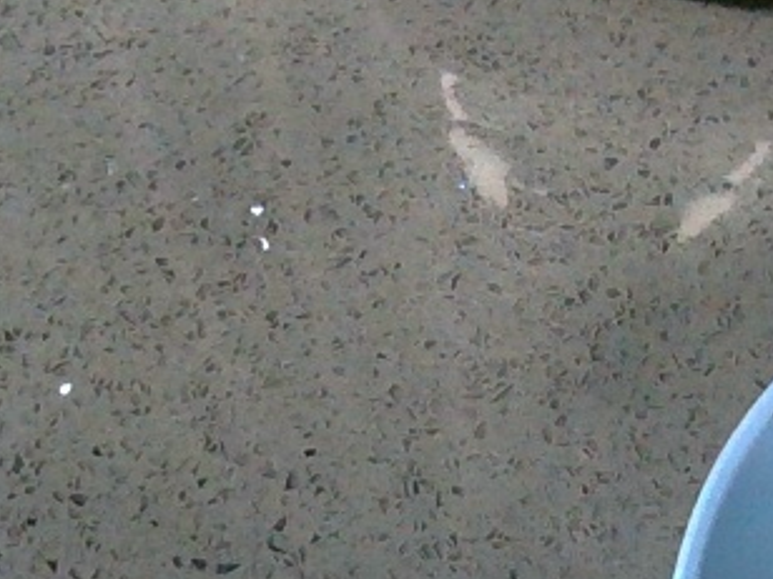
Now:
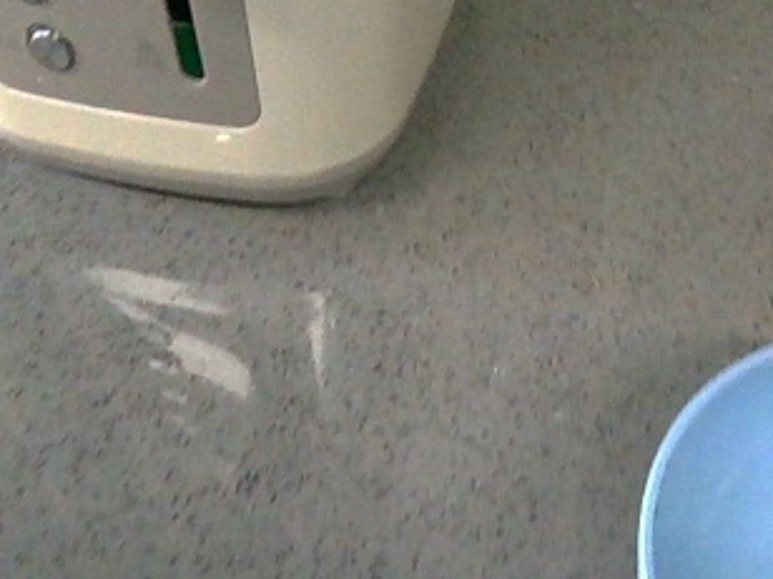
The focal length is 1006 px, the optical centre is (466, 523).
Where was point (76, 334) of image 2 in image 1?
[526, 193]
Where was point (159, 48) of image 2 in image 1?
out of view
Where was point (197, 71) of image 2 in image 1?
out of view
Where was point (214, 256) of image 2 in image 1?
[705, 81]
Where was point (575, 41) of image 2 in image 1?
out of view
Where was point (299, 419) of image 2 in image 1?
out of view
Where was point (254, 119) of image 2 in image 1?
out of view
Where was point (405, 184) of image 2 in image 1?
out of view
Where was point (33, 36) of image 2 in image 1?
out of view
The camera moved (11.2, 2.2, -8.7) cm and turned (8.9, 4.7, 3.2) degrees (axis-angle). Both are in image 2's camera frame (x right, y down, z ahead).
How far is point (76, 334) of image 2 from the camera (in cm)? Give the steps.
In image 1: (526, 193)
Lens distortion: small
Without the rotation = (526, 193) rotated by (-8.9, -4.7, -3.2) degrees = (429, 359)
Disparity in x = 429 - 76 = 353 px
Pixels from centre = 429 - 466 = -37 px
Depth = (focal length * move right - pixels from centre * move ahead) / disparity = (1006 * 11.2 - (-37) * (-8.7)) / 353 = (11267.2 - 321.9) / 353 = 10945.3 / 353 = 31.0 cm
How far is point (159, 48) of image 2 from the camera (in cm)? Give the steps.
In image 1: out of view, so can't triangulate
Depth ≈ 26.5 cm
